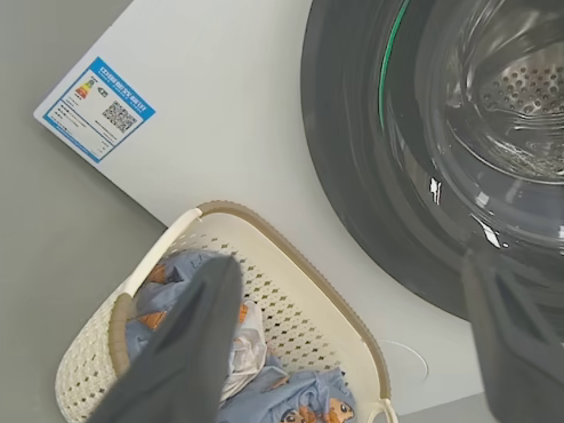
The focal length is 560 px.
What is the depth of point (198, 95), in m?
0.47
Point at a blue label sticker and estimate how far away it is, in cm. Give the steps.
Location: (101, 111)
Edge pixels: (70, 86), (124, 138)
Size in pixels = √((124 − 70)² + (138 − 86)²) = 75 px
True size ≈ 6.3 cm
Depth = focal length × true size ÷ size in pixels = 560 × 6.3 ÷ 75 = 47.0 cm
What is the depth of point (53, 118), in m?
0.51
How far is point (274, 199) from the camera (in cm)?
53.4
